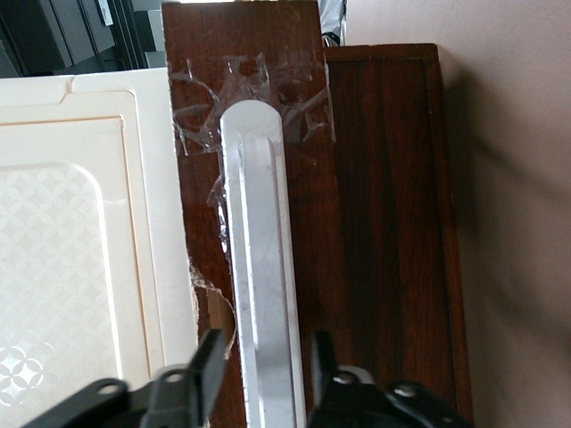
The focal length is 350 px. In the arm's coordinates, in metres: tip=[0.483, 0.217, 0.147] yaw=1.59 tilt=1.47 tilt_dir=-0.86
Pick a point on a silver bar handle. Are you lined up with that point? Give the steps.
Silver bar handle: pixel (259, 232)
Where the gripper would land if lowered vertically: (262, 329)
Offset right in the image ≈ -0.024 m
Offset up in the image ≈ 0.042 m
Image right, in the arm's axes = (cos(yaw), sin(yaw)) = (cos(1.59), sin(1.59)) = (-0.019, 1.000)
Image up, in the arm's axes = (-sin(yaw), cos(yaw)) = (-1.000, -0.019)
Move = offset right * image right + offset up * image up = -0.024 * (-0.019, 1.000) + 0.042 * (-1.000, -0.019) = (-0.042, -0.025) m
Target = tip + move = (0.483, 0.217) + (-0.042, -0.025) = (0.441, 0.192) m
Length of the move = sqrt((-0.042)^2 + (-0.025)^2) = 0.049 m
Lined up (within 0.02 m)? 0.049 >= 0.02, so no
